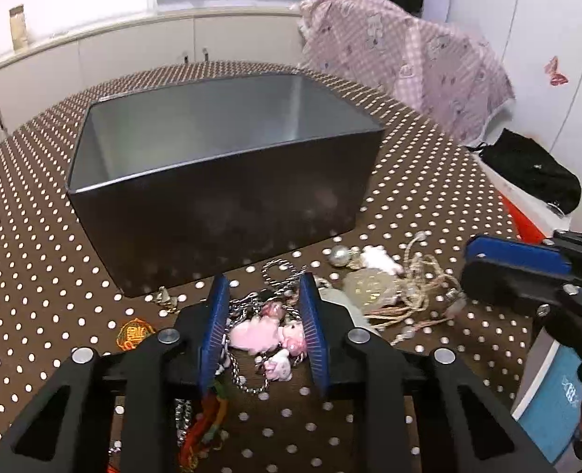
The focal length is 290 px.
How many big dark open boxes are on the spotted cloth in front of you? Just one.
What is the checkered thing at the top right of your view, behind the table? It looks like a piece of pink and white checkered fabric.
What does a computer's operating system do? It manages the computer's hardware and lets other programs run on it.
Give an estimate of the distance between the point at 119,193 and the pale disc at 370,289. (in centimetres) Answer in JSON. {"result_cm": 11.8}
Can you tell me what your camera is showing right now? I see a dark open container on a brown cloth with white polka dots, with a jumble of beads and jewelry in front of it near my black and blue gripper fingers.
